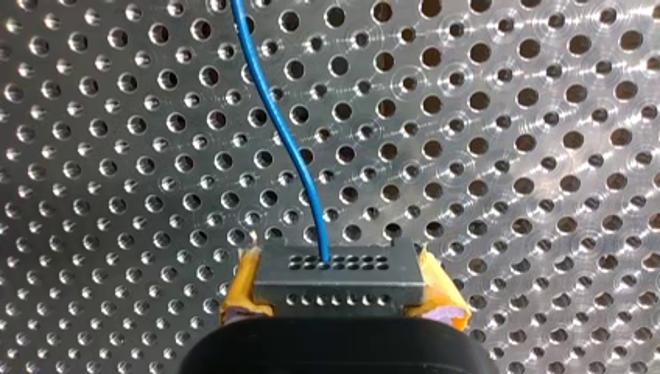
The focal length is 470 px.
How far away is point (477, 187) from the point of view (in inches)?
8.73

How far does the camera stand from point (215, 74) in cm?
22.2

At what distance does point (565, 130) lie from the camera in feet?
0.678

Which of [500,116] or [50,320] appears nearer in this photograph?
[500,116]

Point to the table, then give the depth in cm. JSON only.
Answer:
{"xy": [505, 156], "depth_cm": 21.3}

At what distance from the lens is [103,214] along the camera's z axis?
246 mm

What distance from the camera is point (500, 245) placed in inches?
9.03

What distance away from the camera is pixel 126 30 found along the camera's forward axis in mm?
214

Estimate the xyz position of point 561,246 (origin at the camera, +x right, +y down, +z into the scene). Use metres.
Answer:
(0.109, 0.022, 0.224)

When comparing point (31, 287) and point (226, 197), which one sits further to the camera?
point (31, 287)

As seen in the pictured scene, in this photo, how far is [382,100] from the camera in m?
0.211

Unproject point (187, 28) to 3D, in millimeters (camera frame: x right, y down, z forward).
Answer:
(-65, -77, 211)

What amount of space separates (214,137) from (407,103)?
0.093m

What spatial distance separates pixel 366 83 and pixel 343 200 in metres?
0.056

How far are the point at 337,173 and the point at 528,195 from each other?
90 mm

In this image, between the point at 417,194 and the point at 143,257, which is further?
the point at 143,257

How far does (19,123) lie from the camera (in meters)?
0.234

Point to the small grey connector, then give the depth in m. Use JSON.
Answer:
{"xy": [337, 273], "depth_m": 0.113}

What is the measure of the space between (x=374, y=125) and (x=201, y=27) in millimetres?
91
